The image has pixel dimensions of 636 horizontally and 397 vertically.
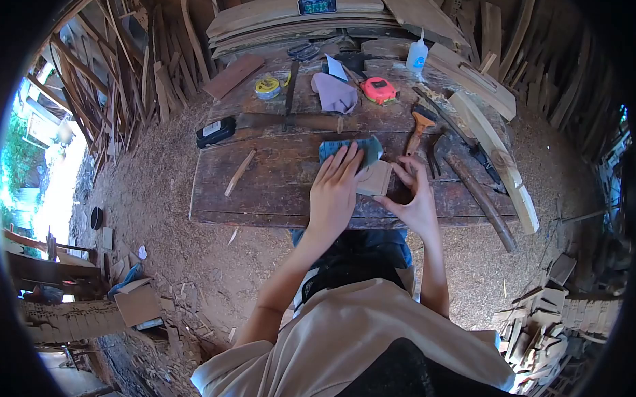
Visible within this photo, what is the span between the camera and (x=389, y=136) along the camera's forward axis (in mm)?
403

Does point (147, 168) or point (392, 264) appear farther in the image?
point (147, 168)

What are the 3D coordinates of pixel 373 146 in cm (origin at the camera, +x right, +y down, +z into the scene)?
(9.7, -9.1, 34.9)

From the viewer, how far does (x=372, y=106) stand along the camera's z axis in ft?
1.385

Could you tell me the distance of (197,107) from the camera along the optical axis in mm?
1531

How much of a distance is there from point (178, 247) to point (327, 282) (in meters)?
1.334

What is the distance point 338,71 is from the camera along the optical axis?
43.4 cm

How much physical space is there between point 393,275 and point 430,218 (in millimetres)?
269

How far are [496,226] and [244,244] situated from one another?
1292 millimetres

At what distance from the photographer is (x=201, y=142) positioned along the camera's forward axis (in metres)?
0.426

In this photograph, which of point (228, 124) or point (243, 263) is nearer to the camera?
point (228, 124)

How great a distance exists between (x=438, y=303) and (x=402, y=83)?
20.44 inches

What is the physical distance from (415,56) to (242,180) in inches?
20.42

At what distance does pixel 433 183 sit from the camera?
1.227 ft

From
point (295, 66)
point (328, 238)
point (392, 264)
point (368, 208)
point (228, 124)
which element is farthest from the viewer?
point (392, 264)

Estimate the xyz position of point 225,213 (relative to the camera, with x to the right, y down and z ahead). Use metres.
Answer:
(-0.187, 0.030, 0.393)

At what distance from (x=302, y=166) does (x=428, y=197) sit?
0.238 metres

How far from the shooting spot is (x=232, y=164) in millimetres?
415

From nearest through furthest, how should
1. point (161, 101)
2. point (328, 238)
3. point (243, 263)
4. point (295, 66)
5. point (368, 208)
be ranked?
1. point (328, 238)
2. point (368, 208)
3. point (295, 66)
4. point (243, 263)
5. point (161, 101)

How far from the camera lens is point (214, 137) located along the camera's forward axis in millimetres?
423

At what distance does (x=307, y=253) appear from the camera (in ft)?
1.093

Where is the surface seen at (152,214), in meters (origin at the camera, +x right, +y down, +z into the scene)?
(-1.374, 0.135, 1.333)

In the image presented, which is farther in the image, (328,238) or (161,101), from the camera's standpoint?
(161,101)
